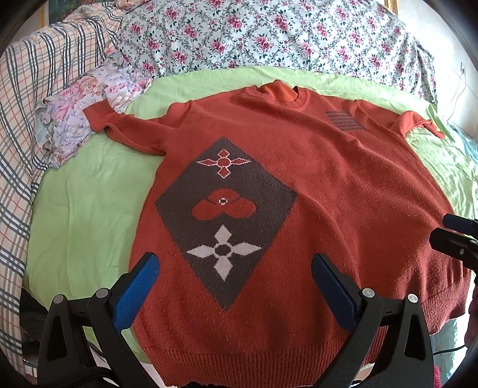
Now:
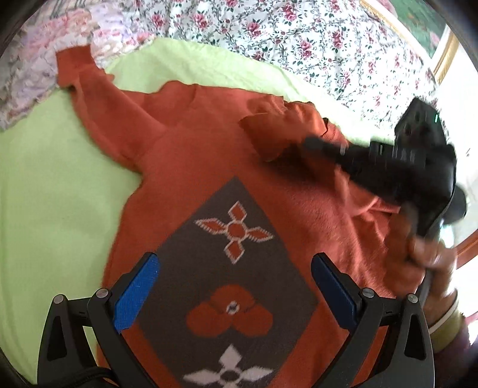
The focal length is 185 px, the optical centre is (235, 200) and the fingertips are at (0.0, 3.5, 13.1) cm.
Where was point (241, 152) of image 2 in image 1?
[225, 124]
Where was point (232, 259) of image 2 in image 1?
[222, 176]
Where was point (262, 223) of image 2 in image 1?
[242, 155]
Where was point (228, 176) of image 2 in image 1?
[216, 138]
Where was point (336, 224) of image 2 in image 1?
[313, 148]
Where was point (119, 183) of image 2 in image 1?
[152, 164]
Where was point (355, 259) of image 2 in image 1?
[340, 168]
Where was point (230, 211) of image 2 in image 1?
[219, 154]
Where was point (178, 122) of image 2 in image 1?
[182, 123]
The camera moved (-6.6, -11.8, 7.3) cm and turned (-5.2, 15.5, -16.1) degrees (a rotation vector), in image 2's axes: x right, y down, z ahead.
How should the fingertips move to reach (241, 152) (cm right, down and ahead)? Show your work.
Same point in image 1: (225, 124)
Lens distortion: too large to triangulate
Estimated depth ≈ 21.9 cm
Right of the camera ≈ 0.6 cm
Down from the camera ≈ -5.9 cm
From the fingertips = (right, down, depth) - fingertips = (0.6, -5.9, 21.9) - (0.0, 3.5, 13.1) = (0.6, -9.4, 8.8) cm
Between the fingers? no
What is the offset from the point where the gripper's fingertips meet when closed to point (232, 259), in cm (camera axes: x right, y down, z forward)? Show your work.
Same point in image 1: (222, 176)
Lens distortion: small
Corrected for the turn = (222, 176) rotated by (5.2, -15.5, 16.1) degrees = (180, 147)
Parallax in y = 147 - 259 = -112 px
Pixels from centre = 147 - 200 = -53 px
Depth = (focal length × move down - pixels from centre × move ahead) / parallax = (185 × (-11.8) - (-53) × 7.3) / (-112) = (-2183 - (-386.9)) / (-112) = -1796.1 / (-112) = 16.0 cm
Right of the camera ≈ -0.3 cm
Down from the camera ≈ 5.3 cm
From the fingertips = (right, down, depth) - fingertips = (-0.3, 5.3, 16.0) - (0.0, 3.5, 13.1) = (-0.3, 1.8, 2.9) cm
Between the fingers? no
